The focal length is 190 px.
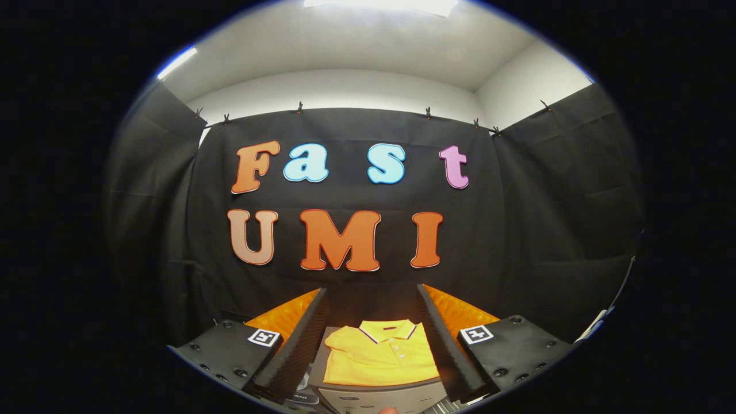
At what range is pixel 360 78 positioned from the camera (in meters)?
1.57

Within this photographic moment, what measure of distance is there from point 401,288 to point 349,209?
54.0cm

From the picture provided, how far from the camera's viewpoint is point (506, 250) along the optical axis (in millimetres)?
949

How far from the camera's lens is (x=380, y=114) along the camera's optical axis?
3.245ft

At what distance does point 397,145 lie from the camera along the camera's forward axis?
0.96m

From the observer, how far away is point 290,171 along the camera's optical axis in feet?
2.77

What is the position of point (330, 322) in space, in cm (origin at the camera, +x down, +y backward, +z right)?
(68.2, -78.0, -22.3)

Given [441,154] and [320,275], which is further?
[441,154]

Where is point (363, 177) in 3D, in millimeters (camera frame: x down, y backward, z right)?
(-182, -905, -50)

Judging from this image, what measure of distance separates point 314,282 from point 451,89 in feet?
9.22

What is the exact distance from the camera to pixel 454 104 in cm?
175.7

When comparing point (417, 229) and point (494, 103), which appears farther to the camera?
point (494, 103)

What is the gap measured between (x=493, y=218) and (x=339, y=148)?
1029mm

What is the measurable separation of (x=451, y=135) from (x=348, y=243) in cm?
98.6

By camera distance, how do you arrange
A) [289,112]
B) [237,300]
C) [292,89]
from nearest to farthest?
[237,300], [289,112], [292,89]

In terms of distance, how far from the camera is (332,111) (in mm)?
936

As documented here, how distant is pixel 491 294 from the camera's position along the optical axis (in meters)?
0.93
